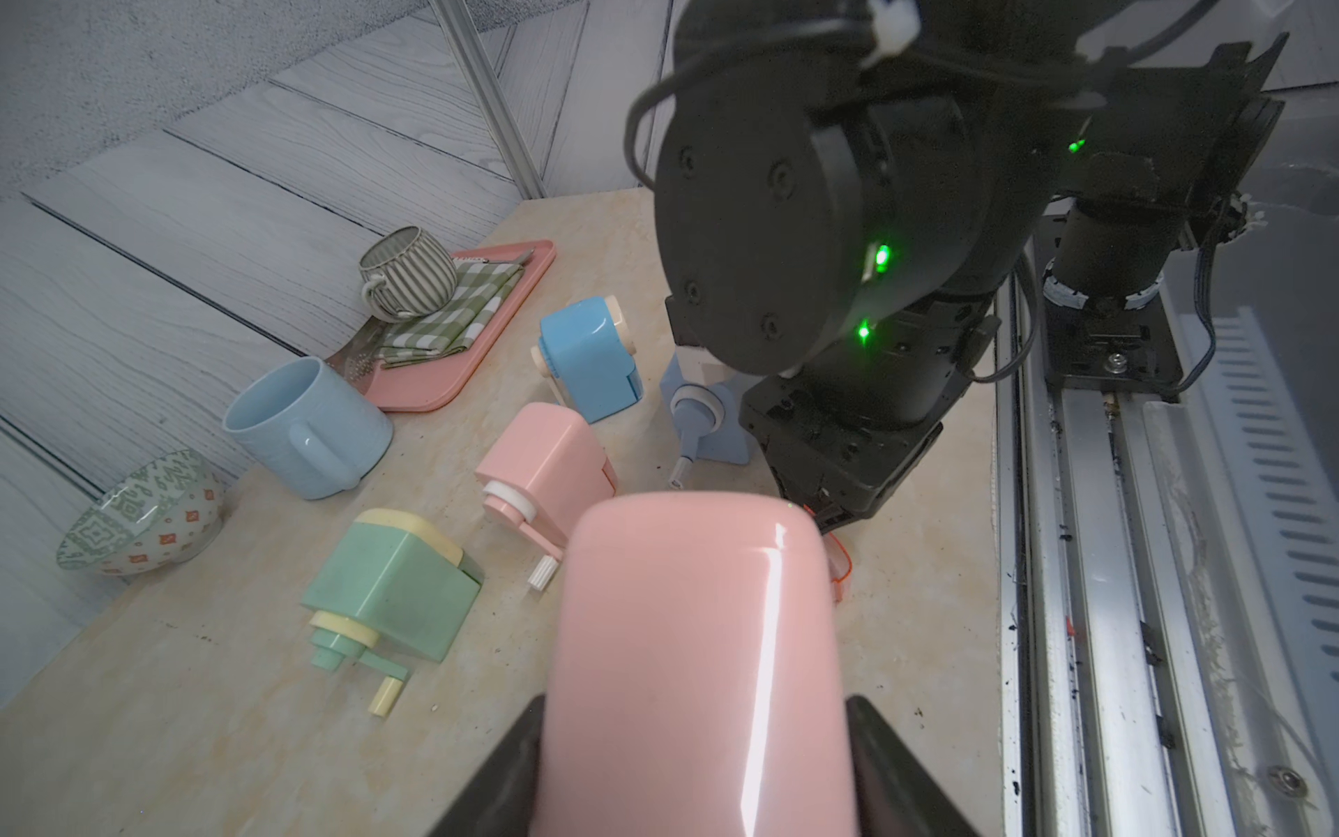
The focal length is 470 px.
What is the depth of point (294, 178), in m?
0.526
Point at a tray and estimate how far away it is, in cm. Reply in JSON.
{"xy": [420, 388], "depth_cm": 49.0}
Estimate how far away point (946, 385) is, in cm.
19.6
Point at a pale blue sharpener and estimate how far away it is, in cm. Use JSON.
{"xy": [583, 353], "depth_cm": 36.0}
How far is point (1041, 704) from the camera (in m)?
0.215
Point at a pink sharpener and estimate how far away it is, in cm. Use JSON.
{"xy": [546, 472], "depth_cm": 28.1}
